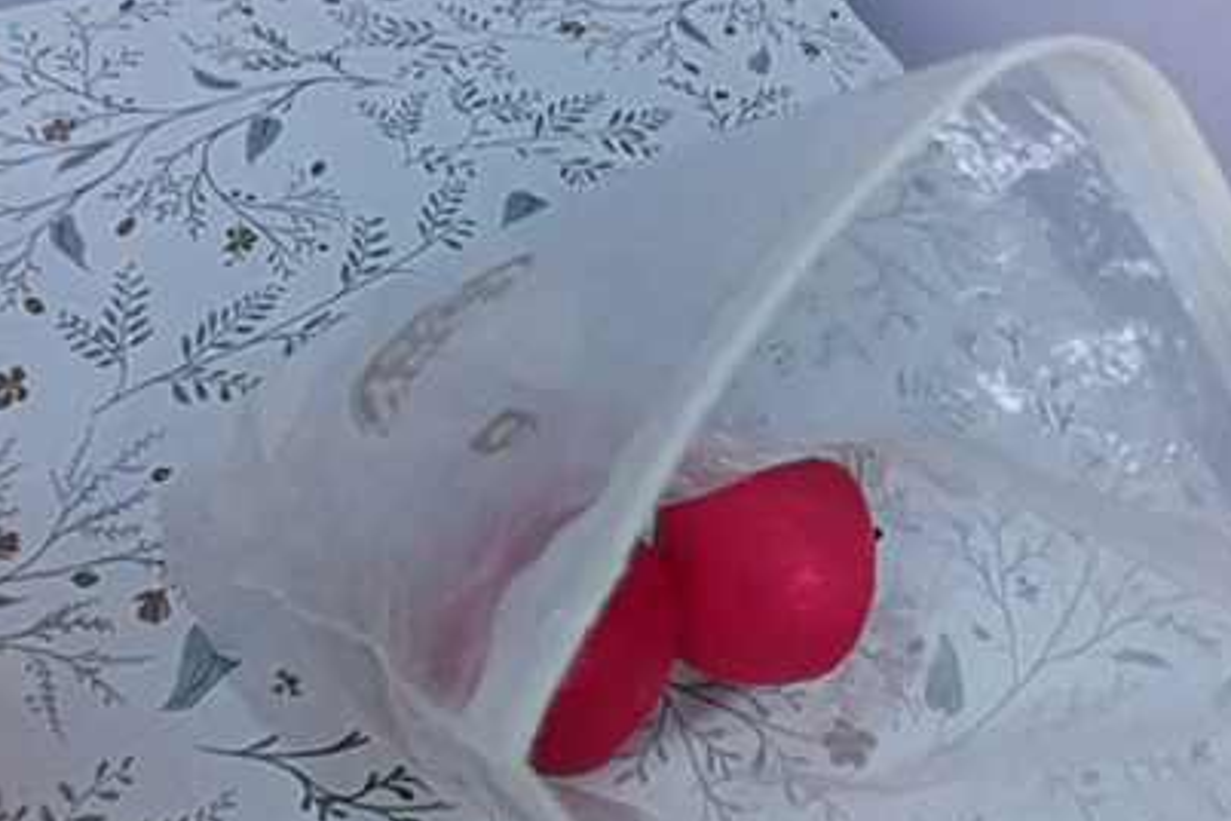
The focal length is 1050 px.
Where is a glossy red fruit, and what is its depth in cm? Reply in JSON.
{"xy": [607, 696], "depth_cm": 26.5}
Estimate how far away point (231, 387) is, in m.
0.34
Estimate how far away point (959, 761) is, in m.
0.34
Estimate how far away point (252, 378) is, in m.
0.34
